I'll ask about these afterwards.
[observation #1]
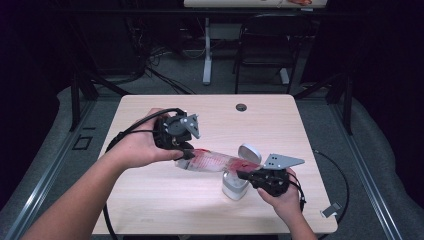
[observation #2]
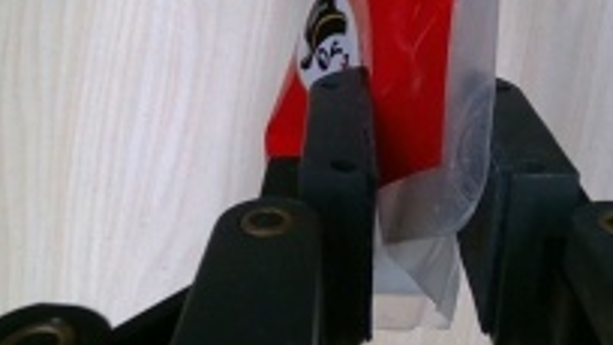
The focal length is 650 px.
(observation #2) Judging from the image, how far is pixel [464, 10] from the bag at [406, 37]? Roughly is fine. 1 cm or so.
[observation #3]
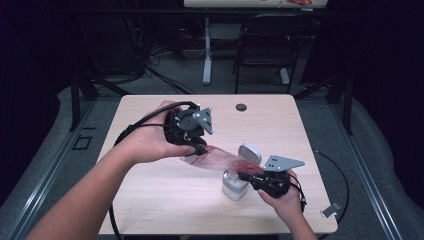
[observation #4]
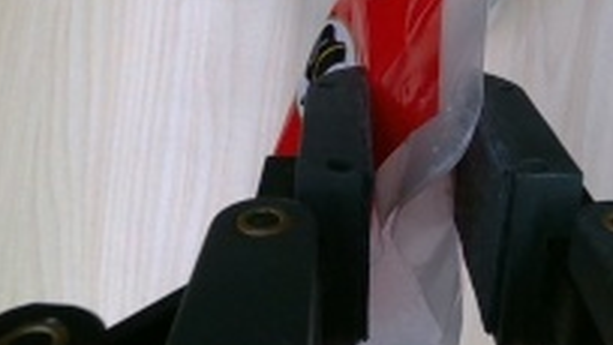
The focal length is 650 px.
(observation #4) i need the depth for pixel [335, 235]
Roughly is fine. Approximately 9 cm.
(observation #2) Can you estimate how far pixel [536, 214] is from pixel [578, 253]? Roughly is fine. That's roughly 1 cm.
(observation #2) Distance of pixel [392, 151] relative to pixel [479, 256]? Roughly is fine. Somewhere around 2 cm.
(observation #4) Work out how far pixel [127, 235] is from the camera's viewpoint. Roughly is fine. It's roughly 41 cm from the lens.
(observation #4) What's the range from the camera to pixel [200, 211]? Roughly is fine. 40 cm or so.
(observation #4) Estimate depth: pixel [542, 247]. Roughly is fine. The camera is 8 cm from pixel [542, 247].
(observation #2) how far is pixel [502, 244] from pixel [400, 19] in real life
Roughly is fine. Around 4 cm.
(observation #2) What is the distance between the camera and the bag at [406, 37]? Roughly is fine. I'd estimate 10 cm.
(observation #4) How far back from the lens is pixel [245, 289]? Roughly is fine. That's 7 cm.
